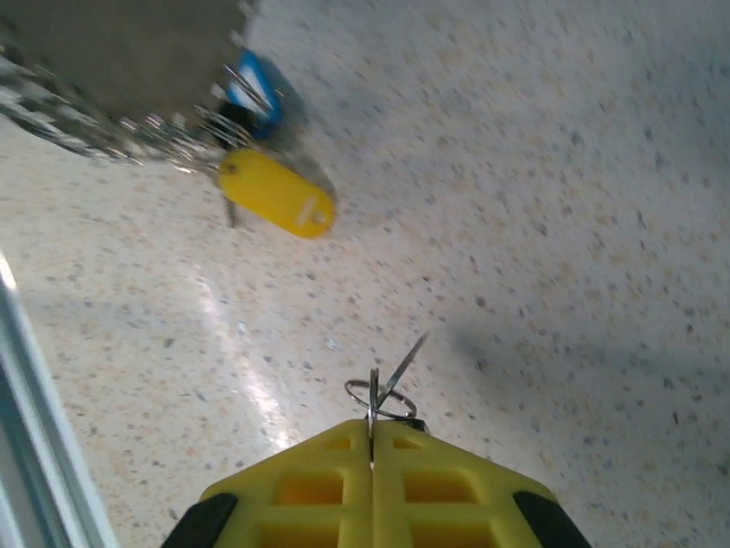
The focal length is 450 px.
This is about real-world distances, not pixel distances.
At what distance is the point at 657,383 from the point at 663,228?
0.185 feet

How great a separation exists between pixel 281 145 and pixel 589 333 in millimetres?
149

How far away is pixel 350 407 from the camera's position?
179mm

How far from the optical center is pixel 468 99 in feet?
0.61

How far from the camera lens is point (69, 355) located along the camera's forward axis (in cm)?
20.9

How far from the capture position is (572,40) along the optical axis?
0.588 ft

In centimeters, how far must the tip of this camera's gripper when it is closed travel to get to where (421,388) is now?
8.4

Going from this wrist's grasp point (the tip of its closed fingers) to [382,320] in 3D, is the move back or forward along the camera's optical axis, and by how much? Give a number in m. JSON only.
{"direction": "forward", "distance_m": 0.088}

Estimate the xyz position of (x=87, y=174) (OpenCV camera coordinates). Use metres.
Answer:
(-0.139, -0.052, 0.220)

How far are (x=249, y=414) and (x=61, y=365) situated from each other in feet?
0.33

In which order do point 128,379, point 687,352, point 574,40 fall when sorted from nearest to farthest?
point 687,352, point 574,40, point 128,379

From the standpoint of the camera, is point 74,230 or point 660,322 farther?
point 74,230

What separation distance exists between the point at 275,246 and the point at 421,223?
6.4 cm

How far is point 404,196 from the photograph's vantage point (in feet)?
0.61

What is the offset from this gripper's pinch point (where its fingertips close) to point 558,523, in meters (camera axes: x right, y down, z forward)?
(0.023, -0.003, -0.037)

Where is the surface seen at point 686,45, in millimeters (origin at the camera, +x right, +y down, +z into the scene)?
(123, -90, 170)

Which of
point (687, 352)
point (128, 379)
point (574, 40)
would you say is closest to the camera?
point (687, 352)

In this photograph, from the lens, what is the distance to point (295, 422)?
183 millimetres

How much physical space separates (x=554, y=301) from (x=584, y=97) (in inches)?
3.24

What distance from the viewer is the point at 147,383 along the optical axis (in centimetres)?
19.9

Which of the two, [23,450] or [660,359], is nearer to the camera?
[660,359]

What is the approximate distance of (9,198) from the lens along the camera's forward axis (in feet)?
0.75

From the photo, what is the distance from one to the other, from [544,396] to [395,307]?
0.07m

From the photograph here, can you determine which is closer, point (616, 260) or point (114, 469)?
point (616, 260)

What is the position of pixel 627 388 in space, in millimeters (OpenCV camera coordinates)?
(94, 40, 160)

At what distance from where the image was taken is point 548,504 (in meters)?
0.06

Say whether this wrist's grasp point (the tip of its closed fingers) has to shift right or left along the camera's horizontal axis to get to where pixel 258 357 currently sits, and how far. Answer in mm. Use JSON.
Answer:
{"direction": "left", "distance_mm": 47}
